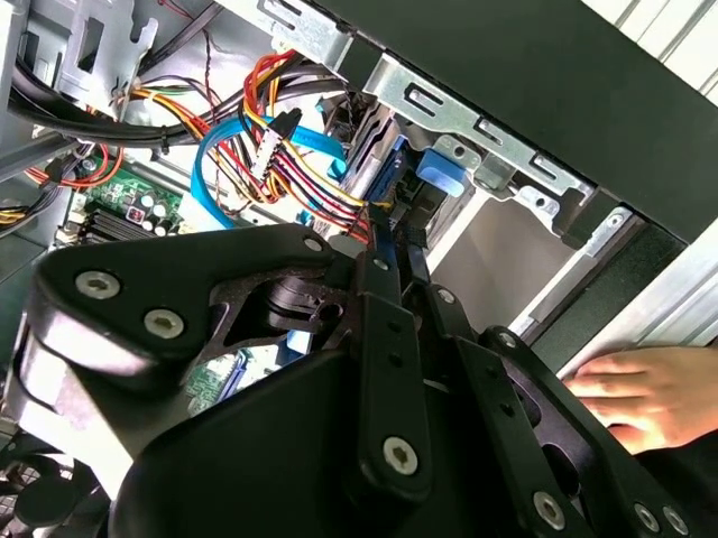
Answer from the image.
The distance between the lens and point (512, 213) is 10.3 in.
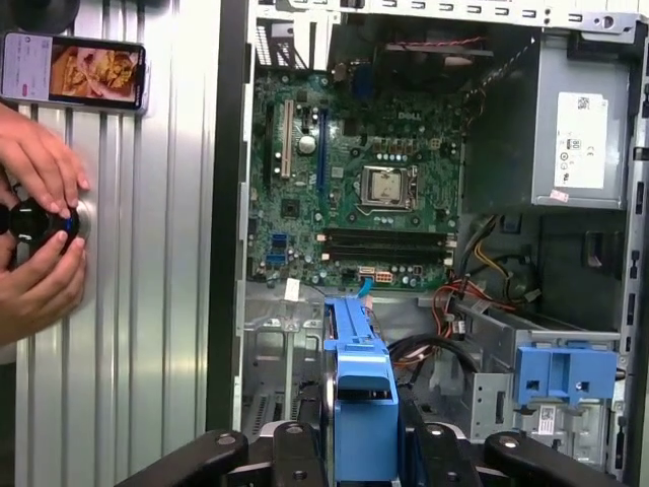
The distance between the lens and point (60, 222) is 17.2 in.
